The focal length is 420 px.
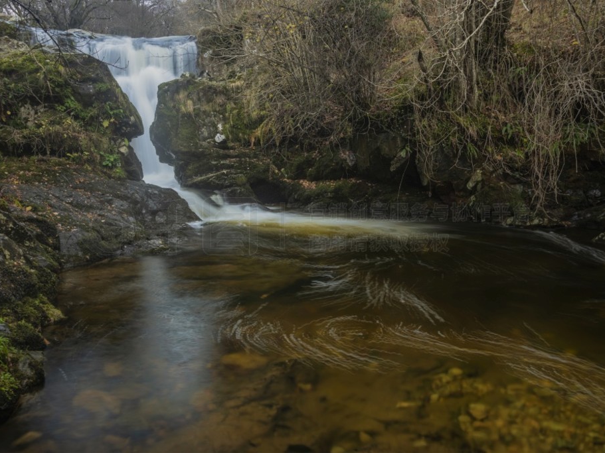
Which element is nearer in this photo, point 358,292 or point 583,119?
point 358,292

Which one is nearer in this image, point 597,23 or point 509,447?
point 509,447

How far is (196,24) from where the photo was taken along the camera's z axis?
1779 cm

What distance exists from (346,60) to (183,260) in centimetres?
623

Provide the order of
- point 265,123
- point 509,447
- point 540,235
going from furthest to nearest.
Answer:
point 265,123
point 540,235
point 509,447

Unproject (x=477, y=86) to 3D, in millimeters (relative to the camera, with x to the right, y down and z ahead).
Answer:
(3571, -2865, 8527)

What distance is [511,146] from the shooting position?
8.25 m

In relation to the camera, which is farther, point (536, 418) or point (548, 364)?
point (548, 364)

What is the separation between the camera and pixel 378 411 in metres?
2.78

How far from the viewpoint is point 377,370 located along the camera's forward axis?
10.6 feet

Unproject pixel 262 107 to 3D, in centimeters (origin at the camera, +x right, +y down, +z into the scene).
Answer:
(-109, -327, 1145)

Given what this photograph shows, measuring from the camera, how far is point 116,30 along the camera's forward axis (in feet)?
85.8

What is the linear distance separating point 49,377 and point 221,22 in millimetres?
11153

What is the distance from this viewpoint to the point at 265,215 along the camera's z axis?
9.75m

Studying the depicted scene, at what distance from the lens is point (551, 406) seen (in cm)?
276

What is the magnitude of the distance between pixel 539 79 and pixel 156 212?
7.67 metres

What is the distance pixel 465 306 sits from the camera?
4498mm

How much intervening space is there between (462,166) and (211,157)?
6510mm

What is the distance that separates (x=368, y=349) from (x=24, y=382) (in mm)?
2619

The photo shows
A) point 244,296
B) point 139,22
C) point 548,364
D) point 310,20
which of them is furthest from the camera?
point 139,22

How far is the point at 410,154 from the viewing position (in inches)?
365

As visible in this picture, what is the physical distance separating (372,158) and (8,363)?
8307 mm

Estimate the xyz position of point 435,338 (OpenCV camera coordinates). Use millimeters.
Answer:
(1199, 1008, 3749)
